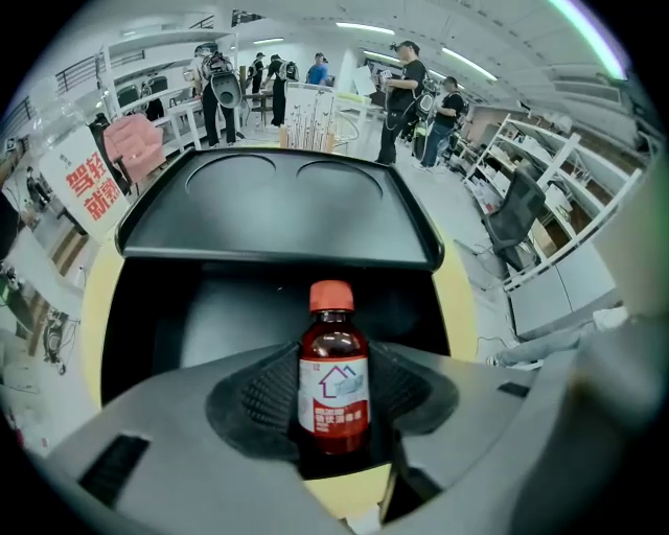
> Give me the depth of pixel (x=271, y=258). Answer in cm. A rough figure will do.
9
> How much farther into the scene does pixel (x=354, y=199) lie than pixel (x=213, y=239)? Answer in cm. A rough figure will do.
4
> If I drew a straight line from the open black box located at (x=273, y=219) to pixel (x=220, y=194), how long would it be? Answer in cm. A rough figure will do.
6
> What's the distance to the open black box located at (x=273, y=219) from the camera position? Answer in cm. A rough figure will do.
10
> What depth would a depth sensor at the camera report for pixel (x=339, y=361)? Answer in cm. A rough figure will do.
8
